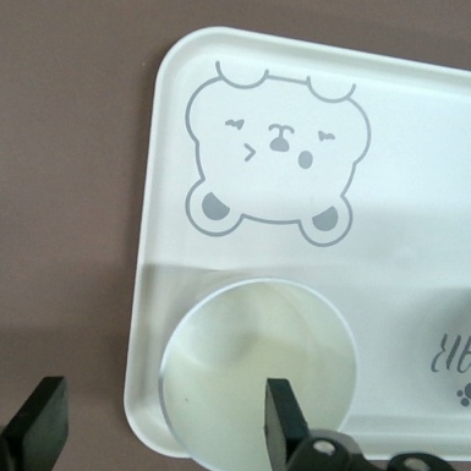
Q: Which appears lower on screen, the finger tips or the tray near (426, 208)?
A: The finger tips.
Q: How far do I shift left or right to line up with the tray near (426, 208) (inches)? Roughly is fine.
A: 6 inches to the right.
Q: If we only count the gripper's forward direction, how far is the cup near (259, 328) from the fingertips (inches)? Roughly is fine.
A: 3 inches.
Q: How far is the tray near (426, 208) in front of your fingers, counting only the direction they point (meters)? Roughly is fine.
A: 0.11 meters.
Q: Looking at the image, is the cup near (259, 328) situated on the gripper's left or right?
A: Right.
